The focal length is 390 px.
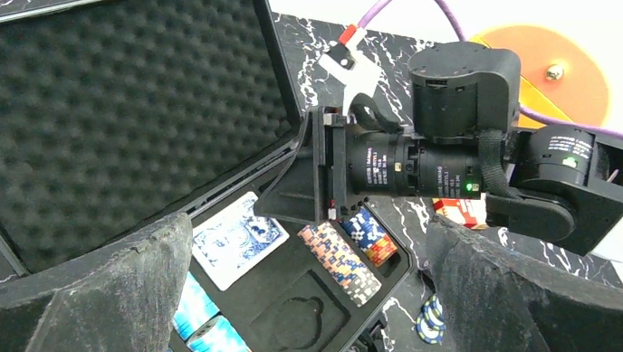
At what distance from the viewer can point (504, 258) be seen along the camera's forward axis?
3.82 inches

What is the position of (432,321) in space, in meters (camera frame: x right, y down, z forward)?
(0.155, 0.187, 0.500)

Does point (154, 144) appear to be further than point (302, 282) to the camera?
No

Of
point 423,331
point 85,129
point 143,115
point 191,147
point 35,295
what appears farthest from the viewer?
point 423,331

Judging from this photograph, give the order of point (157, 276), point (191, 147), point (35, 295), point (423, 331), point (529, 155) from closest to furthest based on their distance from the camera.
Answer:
point (35, 295), point (157, 276), point (529, 155), point (191, 147), point (423, 331)

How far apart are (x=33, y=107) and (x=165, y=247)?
280mm

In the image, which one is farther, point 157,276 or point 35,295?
point 157,276

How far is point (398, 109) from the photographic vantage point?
68.5 centimetres

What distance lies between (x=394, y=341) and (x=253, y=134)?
30.5cm

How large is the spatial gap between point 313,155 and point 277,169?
0.518 ft

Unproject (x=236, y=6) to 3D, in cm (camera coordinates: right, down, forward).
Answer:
(-8.4, -19.0, 43.6)

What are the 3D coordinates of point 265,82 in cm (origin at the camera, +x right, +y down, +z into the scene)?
(-5.6, -11.4, 47.8)

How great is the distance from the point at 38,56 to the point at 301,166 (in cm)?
23.3

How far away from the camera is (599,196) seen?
0.234 metres

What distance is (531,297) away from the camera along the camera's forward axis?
3.04 inches

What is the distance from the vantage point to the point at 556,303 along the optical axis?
69 mm

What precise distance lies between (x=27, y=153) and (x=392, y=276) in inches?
15.05

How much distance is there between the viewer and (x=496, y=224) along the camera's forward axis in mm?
276

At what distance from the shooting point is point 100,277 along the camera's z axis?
0.281 feet

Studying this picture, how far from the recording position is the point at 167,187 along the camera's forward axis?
0.404m

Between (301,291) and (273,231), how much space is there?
0.233ft

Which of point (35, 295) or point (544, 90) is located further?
point (544, 90)

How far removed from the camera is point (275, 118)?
495mm
